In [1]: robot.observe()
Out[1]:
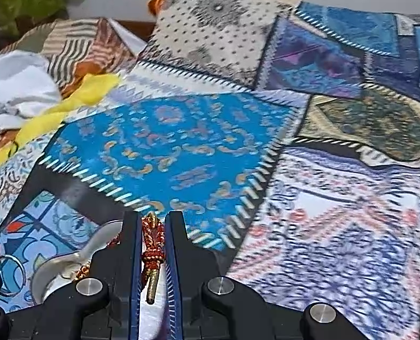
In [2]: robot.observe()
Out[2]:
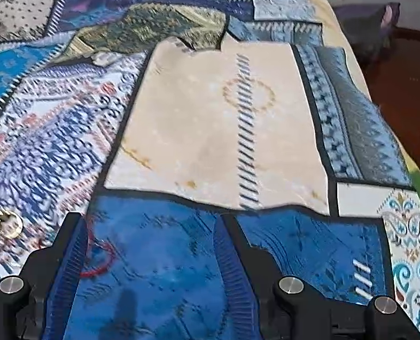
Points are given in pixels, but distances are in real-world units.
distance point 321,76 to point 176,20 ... 25.5 centimeters
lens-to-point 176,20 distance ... 47.2 centimeters
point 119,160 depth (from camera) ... 23.6 centimeters
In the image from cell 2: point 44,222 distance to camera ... 19.9 centimeters
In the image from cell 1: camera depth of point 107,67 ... 90.4 centimeters
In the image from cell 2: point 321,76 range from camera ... 34.0 centimeters
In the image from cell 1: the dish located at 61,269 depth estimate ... 21.9 centimeters
